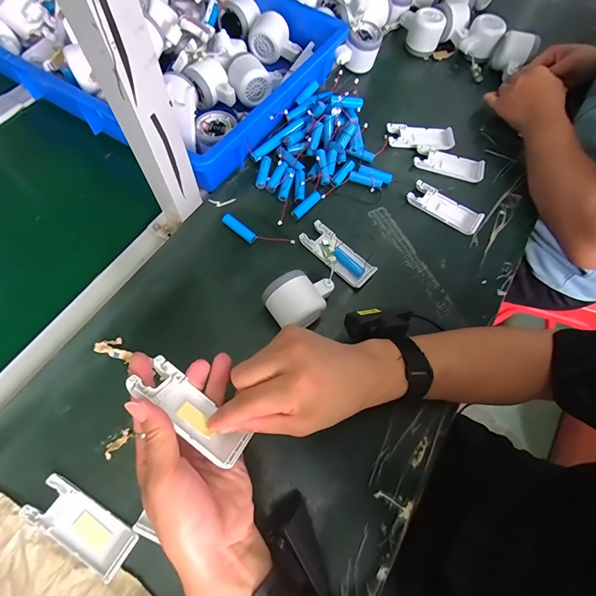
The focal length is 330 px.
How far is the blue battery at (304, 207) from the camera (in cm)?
45.9
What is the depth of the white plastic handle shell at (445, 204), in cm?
47.1
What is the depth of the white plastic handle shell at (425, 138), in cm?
51.9
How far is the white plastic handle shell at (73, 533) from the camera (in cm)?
30.6
